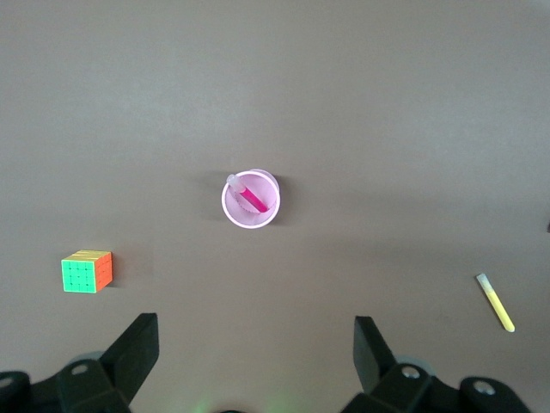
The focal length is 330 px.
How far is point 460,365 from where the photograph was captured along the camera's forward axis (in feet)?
2.168

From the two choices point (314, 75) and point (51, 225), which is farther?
point (51, 225)

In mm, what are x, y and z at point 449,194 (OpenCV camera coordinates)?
(312, -29, 601)

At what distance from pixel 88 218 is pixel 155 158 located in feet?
0.581

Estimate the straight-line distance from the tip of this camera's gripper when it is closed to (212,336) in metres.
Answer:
0.552

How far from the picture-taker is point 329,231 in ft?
2.035

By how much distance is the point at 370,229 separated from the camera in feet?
2.025

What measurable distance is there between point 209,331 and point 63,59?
0.568m

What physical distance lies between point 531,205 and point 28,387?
2.412 ft

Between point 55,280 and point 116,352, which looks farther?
point 55,280

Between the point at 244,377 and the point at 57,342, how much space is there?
393 millimetres

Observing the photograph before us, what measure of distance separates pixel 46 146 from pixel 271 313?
524 millimetres

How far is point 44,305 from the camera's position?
667 millimetres

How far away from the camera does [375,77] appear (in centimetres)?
56.9

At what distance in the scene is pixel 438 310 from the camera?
0.641 meters

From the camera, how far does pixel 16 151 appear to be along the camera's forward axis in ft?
2.008

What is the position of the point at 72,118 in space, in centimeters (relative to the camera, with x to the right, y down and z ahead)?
(-37.1, -16.6, 59.8)

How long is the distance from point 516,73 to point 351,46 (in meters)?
0.282

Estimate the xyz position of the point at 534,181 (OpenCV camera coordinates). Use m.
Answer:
(0.460, -0.051, 0.592)

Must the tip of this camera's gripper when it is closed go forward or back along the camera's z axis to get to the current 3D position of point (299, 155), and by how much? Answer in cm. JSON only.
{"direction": "forward", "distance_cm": 43.3}

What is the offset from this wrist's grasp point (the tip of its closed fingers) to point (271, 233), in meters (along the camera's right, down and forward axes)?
(-0.002, -0.018, 0.461)

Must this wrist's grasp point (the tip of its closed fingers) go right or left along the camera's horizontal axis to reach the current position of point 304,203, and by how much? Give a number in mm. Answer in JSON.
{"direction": "right", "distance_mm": 60}

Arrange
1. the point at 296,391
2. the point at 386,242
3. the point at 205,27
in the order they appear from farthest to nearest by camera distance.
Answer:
the point at 296,391, the point at 386,242, the point at 205,27

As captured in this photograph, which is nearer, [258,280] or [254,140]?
[254,140]

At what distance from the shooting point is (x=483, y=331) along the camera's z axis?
647 mm

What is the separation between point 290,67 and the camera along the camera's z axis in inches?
22.47

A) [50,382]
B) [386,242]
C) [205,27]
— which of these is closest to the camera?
[50,382]
